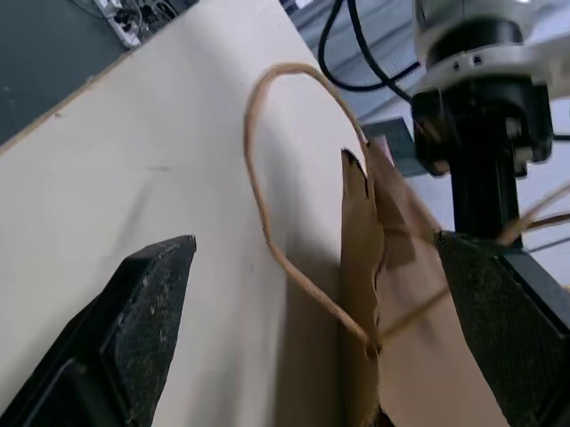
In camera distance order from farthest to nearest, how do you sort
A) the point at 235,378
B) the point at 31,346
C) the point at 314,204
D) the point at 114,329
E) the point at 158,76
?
the point at 314,204
the point at 158,76
the point at 235,378
the point at 31,346
the point at 114,329

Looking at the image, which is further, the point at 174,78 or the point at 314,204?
the point at 314,204

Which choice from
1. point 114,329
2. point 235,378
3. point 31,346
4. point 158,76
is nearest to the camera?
point 114,329

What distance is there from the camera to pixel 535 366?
64 mm

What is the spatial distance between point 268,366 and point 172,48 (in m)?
0.203

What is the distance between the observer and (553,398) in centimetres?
6.0

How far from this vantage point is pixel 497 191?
0.167 meters

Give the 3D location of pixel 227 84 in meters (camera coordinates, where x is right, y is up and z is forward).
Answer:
(-0.041, 0.100, 0.274)

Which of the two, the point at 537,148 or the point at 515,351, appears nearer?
the point at 515,351

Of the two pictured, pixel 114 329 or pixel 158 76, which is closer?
pixel 114 329

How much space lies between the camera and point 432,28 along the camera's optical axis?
0.198m

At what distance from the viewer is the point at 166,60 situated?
0.216 meters

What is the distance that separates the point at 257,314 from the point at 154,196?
7.8 centimetres

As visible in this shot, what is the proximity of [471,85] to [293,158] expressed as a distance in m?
0.173

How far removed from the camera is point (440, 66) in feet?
0.612

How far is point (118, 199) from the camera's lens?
139 mm

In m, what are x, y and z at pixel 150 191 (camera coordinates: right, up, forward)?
(-0.058, 0.009, 0.156)

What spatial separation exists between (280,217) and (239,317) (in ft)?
0.311

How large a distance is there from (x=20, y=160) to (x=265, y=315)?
12.7 centimetres

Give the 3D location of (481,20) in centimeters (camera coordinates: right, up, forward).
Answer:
(10.7, 10.2, 18.5)

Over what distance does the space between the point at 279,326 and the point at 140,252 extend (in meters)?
0.125

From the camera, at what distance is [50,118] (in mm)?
128

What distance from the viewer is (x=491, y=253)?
0.078 meters
